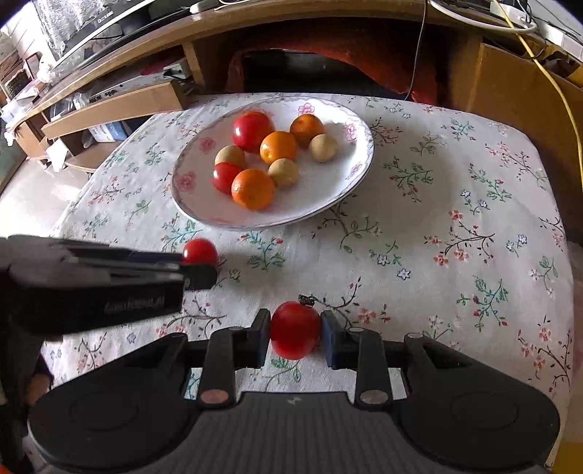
From the image, the width of the orange at column 251, row 188 is estimated at 0.034 m.
The 3D distance between the small tan round fruit at column 284, row 173 and the white floral plate at column 324, row 183 comes to 0.036 m.
The depth at the white floral plate is 0.225 m.
Measured from the camera, the closer of the red tomato at column 251, row 127 and the orange at column 251, row 188 is the orange.
The small tan round fruit at column 284, row 173 appears at a camera distance of 0.217 m.
